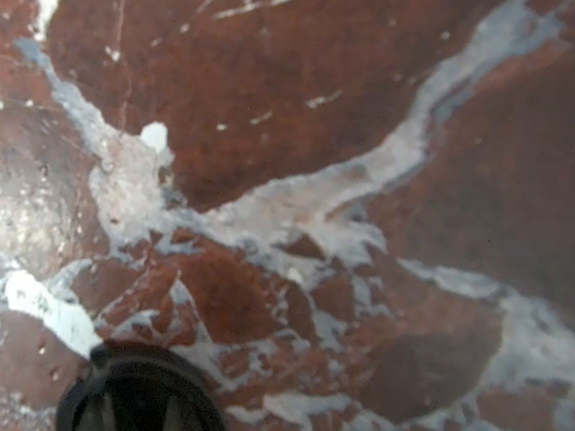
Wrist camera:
Prompt: Camera distance of the surface at (539, 113) in cm?
Response: 9.2

Prompt: Range to the surface at (185, 319) in cm?
Response: 9.4

Prompt: camera to the surface at (63, 204) distance pls
I need it in cm.
Response: 8.1

Prompt: What's the distance from my viewpoint to the surface at (367, 241) in cm?
Response: 9.5

